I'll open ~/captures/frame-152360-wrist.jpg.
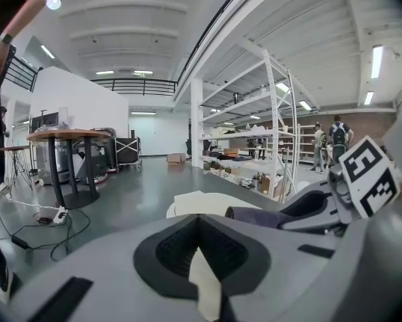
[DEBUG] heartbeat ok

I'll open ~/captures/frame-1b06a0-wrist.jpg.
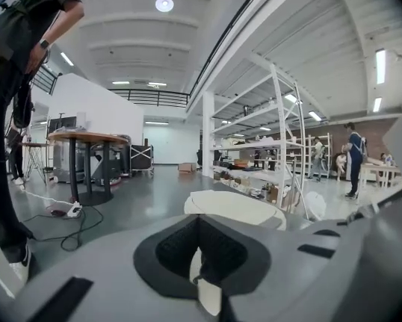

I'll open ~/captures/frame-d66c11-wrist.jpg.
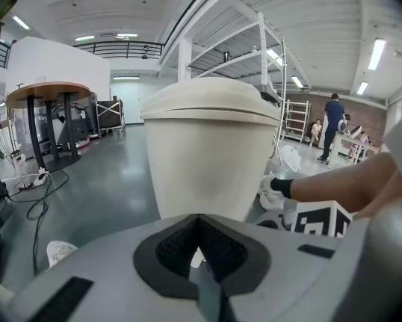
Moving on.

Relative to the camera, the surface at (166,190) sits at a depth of 0.18 m.
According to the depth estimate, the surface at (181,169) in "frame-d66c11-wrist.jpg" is 0.14 m from the camera.
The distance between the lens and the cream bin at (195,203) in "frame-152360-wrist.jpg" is 0.31 m.
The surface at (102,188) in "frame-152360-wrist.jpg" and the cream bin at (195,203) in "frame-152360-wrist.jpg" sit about 1.75 m from each other.
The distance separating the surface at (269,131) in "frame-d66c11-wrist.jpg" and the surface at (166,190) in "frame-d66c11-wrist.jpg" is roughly 0.18 m.
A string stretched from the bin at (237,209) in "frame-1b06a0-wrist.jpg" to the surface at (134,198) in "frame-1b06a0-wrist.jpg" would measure 1.40 m.
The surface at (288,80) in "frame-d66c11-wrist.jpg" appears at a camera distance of 3.56 m.
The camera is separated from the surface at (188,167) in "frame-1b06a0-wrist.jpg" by 3.16 m.
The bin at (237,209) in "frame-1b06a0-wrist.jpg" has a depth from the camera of 0.28 m.
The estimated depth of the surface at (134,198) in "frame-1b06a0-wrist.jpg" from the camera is 1.26 m.
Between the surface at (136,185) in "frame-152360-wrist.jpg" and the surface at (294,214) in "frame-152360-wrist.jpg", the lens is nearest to the surface at (294,214) in "frame-152360-wrist.jpg".
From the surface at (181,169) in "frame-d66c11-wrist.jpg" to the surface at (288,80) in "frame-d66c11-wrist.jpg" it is 6.21 m.
